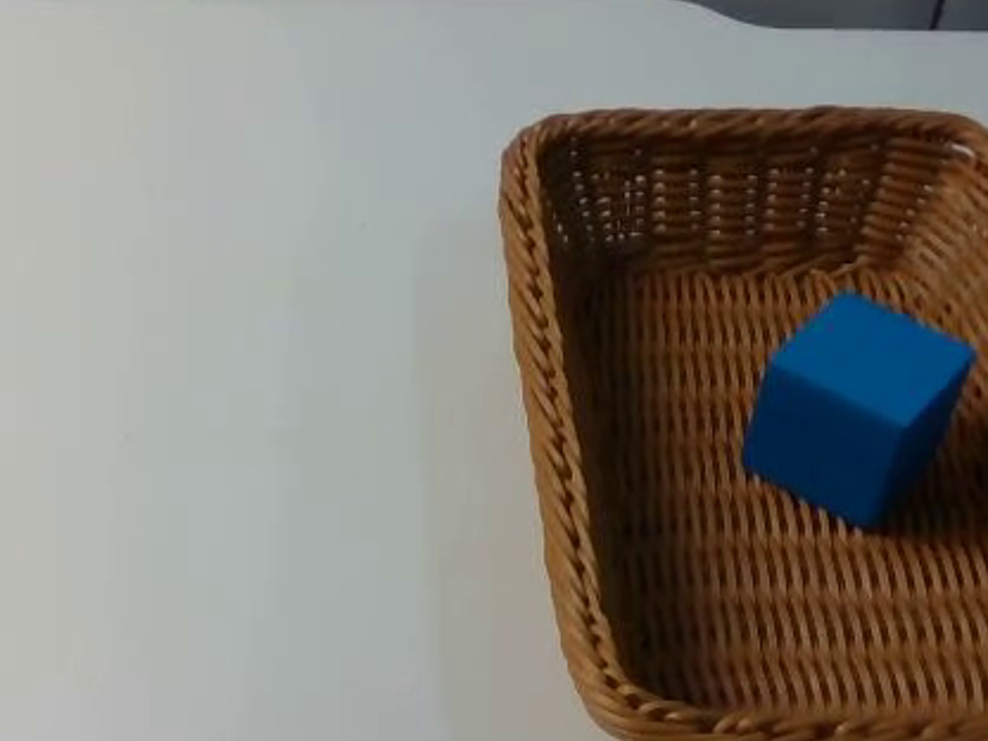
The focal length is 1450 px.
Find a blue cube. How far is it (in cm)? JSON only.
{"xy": [860, 390], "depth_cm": 48.0}
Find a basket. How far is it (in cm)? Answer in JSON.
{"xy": [775, 656], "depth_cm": 47.8}
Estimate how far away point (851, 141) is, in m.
0.581
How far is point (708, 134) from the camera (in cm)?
57.8
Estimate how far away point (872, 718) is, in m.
0.394
